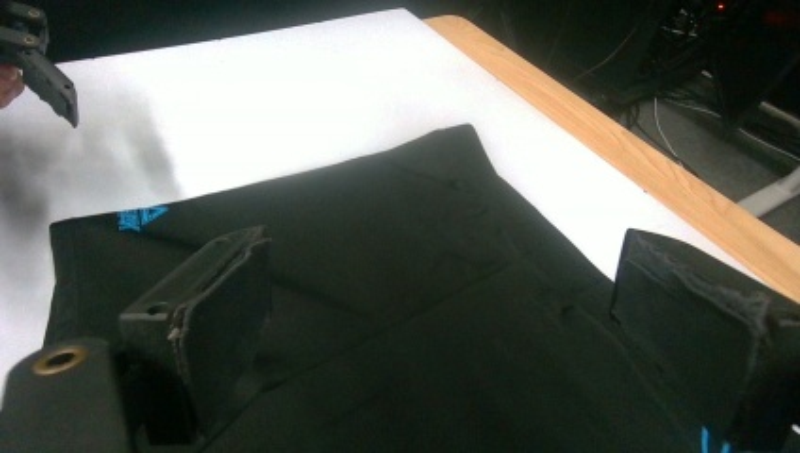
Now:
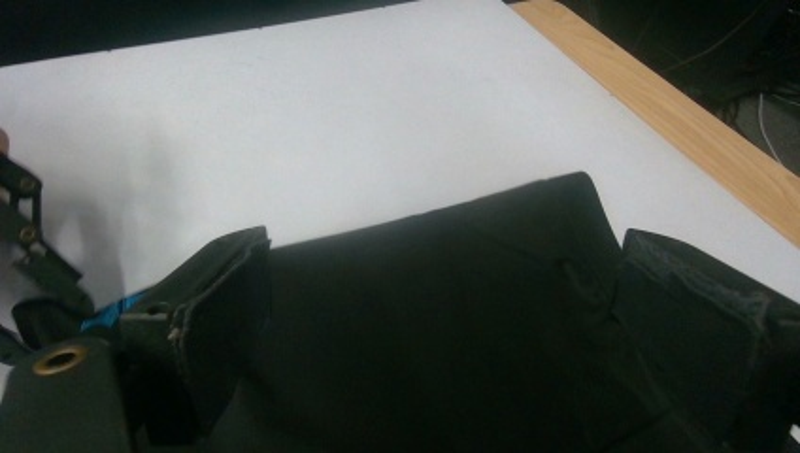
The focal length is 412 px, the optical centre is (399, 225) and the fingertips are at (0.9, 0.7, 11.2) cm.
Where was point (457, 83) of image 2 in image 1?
[378, 74]
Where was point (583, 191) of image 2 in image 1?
[470, 137]
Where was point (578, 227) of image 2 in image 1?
[465, 159]
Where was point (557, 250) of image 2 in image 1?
[451, 174]
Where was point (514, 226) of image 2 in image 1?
[420, 161]
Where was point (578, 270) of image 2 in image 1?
[466, 185]
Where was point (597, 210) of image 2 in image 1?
[478, 148]
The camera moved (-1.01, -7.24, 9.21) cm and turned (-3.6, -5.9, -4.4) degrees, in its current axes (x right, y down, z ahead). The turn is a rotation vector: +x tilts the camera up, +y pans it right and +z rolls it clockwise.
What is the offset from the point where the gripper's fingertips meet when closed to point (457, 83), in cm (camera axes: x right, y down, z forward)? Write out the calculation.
In image 1: (378, 74)
Lens distortion: small
Without the rotation = (378, 74) rotated by (3.6, 5.9, 4.4) degrees = (433, 44)
Shift in y = 44 - 83 = -39 px
Pixels from centre = 44 - 225 = -181 px
Depth = (focal length * move down - pixels from centre * move ahead) / shift = (412 * (-7.24) - (-181) * 9.21) / (-39) = (-2982.88 - (-1667.01)) / (-39) = -1315.87 / (-39) = 33.7 cm
Right of the camera = (x - centre x) * depth / focal length = (457 - 399) * 33.7 / 412 = 4.7 cm
Down from the camera = (y - centre y) * depth / focal length = (83 - 225) * 33.7 / 412 = -11.6 cm
From the fingertips = (right, down, depth) - fingertips = (4.7, -11.6, 33.7) - (0.9, 0.7, 11.2) = (3.8, -12.3, 22.5) cm
Is that point where the fingertips would close? no
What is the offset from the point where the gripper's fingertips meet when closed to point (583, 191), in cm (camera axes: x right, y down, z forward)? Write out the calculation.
In image 1: (470, 137)
Lens distortion: small
Without the rotation = (470, 137) rotated by (3.6, 5.9, 4.4) degrees = (524, 115)
Shift in y = 115 - 191 = -76 px
Pixels from centre = 115 - 225 = -110 px
Depth = (focal length * move down - pixels from centre * move ahead) / shift = (412 * (-7.24) - (-110) * 9.21) / (-76) = (-2982.88 - (-1013.1)) / (-76) = -1969.78 / (-76) = 25.9 cm
Right of the camera = (x - centre x) * depth / focal length = (583 - 399) * 25.9 / 412 = 11.6 cm
Down from the camera = (y - centre y) * depth / focal length = (191 - 225) * 25.9 / 412 = -2.1 cm
From the fingertips = (right, down, depth) - fingertips = (11.6, -2.1, 25.9) - (0.9, 0.7, 11.2) = (10.7, -2.8, 14.7) cm
Is that point where the fingertips would close? no
